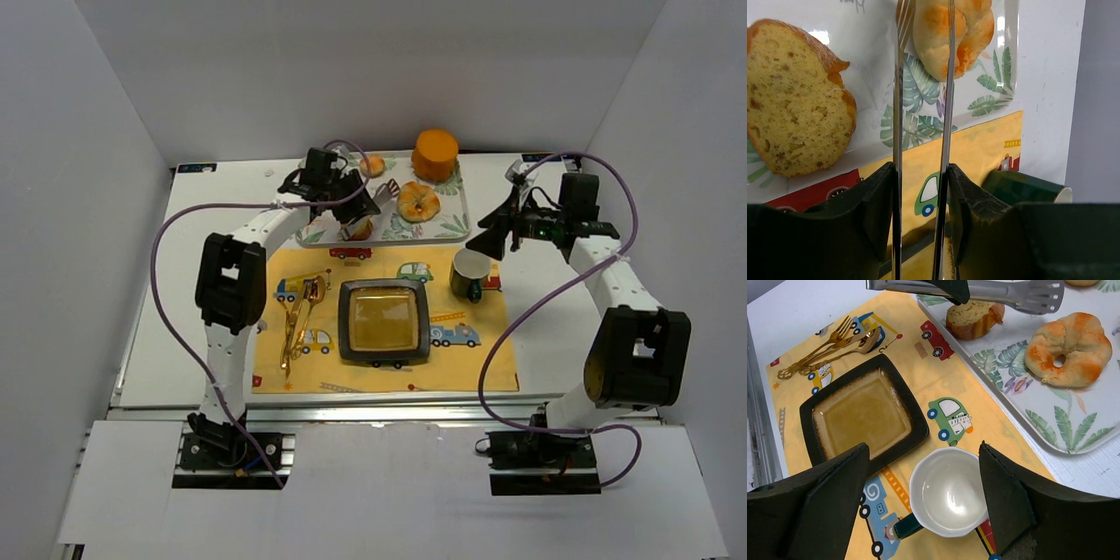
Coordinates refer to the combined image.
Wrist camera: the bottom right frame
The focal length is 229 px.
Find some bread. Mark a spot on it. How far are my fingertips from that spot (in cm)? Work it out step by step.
Where the fingertips would meet: pixel (924, 448), depth ≈ 14.9 cm
Bread: pixel (1069, 350), depth ≈ 32.3 cm
Ahead = object depth - fingertip depth = 32.3 - 14.9 = 17.4 cm
Right of the fingertips ≈ 20.1 cm
Down from the fingertips ≈ -12.1 cm
Total distance = √(ahead² + right² + down²) = √(17.4² + 20.1² + (-12.1)²) = 29.2 cm
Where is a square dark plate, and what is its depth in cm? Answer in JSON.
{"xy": [863, 411], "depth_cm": 40.5}
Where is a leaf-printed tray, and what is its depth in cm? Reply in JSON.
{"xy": [1050, 425], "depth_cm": 32.3}
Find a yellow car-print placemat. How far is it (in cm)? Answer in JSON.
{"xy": [991, 405], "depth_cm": 35.8}
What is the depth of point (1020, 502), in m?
0.08
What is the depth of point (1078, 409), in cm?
32.1
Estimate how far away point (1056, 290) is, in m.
0.33
